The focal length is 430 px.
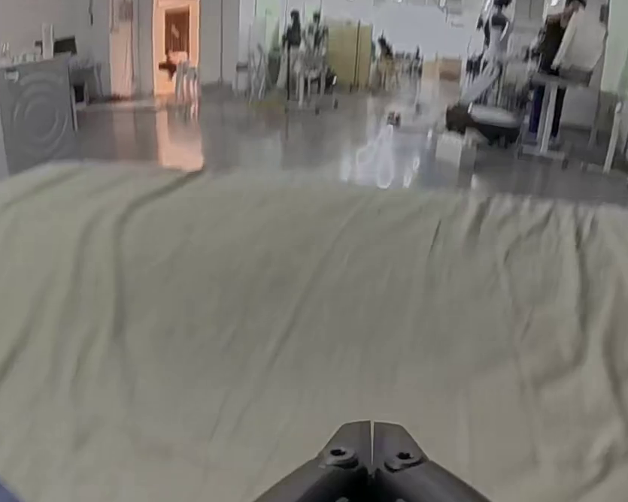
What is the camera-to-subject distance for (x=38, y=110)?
2236 mm

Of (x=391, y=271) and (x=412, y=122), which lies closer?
(x=391, y=271)

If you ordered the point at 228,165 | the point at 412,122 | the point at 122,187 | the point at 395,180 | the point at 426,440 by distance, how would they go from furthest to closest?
the point at 412,122
the point at 228,165
the point at 395,180
the point at 122,187
the point at 426,440

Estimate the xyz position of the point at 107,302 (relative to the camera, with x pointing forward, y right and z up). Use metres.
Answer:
(0.512, -0.267, -0.065)

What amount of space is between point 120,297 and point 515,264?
0.566 metres

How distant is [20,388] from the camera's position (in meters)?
0.365

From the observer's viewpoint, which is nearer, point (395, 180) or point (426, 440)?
point (426, 440)

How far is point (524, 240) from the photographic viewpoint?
0.679 meters

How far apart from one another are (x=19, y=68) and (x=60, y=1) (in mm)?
5631

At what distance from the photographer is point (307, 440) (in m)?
0.336

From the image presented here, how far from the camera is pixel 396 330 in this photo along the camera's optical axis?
1.536 feet

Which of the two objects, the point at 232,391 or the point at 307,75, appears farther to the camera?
the point at 307,75

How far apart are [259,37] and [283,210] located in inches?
271.31

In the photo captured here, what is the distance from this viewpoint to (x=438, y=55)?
6077 mm

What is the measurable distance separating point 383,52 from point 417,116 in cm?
216.0

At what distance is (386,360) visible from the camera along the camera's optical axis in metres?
0.425

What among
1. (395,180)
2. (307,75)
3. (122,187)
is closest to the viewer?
(122,187)

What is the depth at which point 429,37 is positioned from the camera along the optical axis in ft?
19.989

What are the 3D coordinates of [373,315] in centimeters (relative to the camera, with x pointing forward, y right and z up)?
(49.7, 6.9, -7.6)

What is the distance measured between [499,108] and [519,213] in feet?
10.811

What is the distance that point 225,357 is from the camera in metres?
0.429

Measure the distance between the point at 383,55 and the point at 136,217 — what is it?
21.260 ft

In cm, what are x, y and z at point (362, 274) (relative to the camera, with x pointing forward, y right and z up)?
(58.4, 6.7, -3.3)
